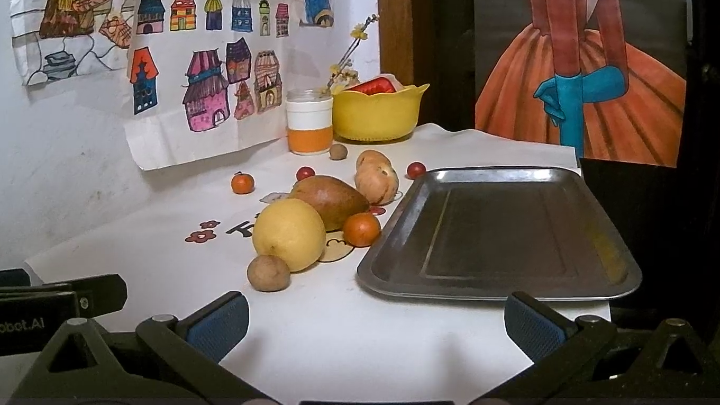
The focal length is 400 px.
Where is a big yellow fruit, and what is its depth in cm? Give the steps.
Location: (288, 227)
Opposite edges: (258, 216), (323, 250)
Size in the image = √((323 - 258)² + (250 - 216)²) = 73 px
Actual size ≈ 5.5 cm
Depth = focal length × actual size / size in the image = 400 × 5.5 / 73 = 30.1 cm
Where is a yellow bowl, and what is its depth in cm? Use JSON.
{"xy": [382, 115], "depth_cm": 69.3}
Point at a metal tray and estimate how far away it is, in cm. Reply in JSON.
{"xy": [476, 232], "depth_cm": 35.9}
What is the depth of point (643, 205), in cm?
92.8
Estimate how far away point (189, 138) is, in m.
0.483
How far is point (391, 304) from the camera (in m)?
0.258
